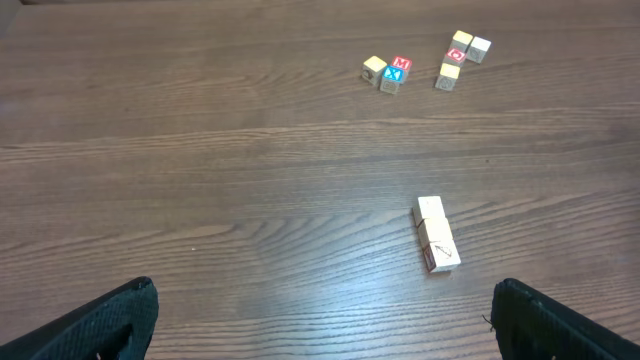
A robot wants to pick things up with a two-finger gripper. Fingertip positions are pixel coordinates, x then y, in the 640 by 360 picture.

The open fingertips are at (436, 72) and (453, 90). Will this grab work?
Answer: Yes

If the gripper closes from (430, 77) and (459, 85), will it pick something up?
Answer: Yes

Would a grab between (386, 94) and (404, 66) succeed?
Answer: Yes

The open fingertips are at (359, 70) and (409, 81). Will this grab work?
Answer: Yes

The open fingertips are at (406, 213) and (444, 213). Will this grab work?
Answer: Yes

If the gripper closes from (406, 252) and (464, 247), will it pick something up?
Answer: Yes

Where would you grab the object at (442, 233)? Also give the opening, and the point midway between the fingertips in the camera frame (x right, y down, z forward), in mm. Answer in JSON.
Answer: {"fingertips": [[404, 238], [460, 237]], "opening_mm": 73, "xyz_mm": [144, 74, 419]}

